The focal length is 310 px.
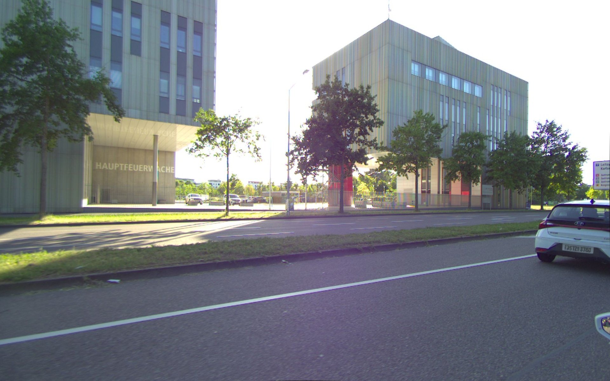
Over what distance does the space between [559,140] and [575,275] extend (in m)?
54.4

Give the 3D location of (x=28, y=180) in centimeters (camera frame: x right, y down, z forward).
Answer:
(-1894, -83, 2123)

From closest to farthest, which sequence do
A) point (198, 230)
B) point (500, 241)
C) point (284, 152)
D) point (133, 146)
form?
1. point (500, 241)
2. point (198, 230)
3. point (284, 152)
4. point (133, 146)

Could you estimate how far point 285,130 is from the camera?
86.1 ft

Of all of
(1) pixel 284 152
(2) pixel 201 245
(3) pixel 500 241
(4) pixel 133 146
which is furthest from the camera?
(4) pixel 133 146

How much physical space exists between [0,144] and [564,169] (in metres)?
62.6

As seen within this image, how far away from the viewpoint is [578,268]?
638 centimetres

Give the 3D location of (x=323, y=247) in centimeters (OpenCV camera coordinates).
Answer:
(38, 122, 726)

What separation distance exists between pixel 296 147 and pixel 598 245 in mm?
21776

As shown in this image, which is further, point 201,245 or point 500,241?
point 500,241

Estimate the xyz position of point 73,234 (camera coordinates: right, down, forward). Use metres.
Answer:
(-8.06, 1.37, 10.78)

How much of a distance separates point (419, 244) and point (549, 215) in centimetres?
316

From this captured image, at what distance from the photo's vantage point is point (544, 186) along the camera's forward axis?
159ft

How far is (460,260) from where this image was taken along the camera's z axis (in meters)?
6.92

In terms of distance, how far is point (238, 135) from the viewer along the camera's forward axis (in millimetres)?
22379

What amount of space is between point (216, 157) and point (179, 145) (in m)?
20.1

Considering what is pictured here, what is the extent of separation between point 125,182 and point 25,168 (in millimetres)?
19305

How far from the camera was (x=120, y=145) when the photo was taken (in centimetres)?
3969

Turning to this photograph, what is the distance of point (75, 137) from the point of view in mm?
18683

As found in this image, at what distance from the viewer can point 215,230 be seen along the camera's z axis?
1194cm

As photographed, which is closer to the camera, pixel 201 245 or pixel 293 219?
pixel 201 245

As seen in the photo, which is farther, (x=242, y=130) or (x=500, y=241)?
(x=242, y=130)

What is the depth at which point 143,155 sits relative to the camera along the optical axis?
4111 cm
